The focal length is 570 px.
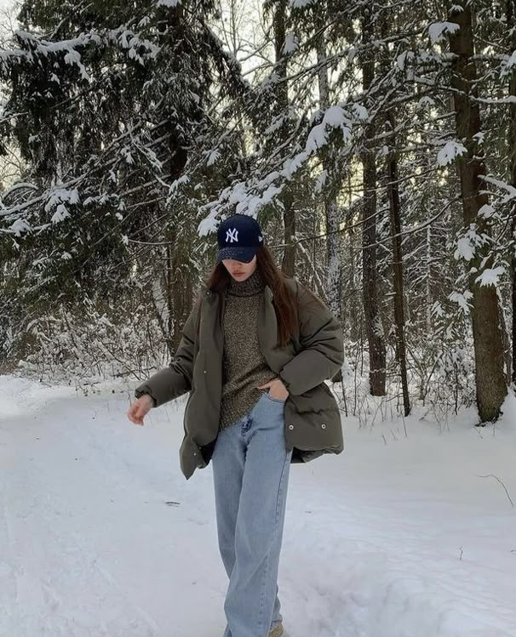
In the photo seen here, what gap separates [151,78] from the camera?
9.54 m

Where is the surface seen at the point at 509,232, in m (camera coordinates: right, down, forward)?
(2.92, -1.00, 6.50)

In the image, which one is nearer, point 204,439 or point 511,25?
point 204,439

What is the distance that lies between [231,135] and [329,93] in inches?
54.5

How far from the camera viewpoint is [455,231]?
700 centimetres

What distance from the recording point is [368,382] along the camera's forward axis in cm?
1240

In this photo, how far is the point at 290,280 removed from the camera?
2.59 meters

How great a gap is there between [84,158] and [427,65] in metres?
7.16

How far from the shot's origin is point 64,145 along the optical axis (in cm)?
1111

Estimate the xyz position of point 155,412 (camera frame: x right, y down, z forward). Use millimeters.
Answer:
(-1533, 1402, 8478)

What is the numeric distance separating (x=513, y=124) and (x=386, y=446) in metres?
3.52

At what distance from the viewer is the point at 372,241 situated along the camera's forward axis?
36.1ft

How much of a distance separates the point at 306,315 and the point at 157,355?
37.9 ft

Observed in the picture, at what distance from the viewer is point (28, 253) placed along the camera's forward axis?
10.7m

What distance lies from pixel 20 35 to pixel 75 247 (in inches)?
136

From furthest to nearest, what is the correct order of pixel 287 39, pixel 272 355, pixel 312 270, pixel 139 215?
pixel 312 270
pixel 139 215
pixel 287 39
pixel 272 355

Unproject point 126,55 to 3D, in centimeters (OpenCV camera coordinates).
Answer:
(-219, -439, 955)

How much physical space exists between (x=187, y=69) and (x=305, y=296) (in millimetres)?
8042

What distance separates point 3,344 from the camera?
52.0 ft

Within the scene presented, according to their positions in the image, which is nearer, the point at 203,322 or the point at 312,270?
the point at 203,322

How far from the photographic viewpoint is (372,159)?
8.15m

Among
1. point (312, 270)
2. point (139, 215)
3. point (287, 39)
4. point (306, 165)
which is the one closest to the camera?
point (306, 165)

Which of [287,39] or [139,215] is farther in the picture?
[139,215]
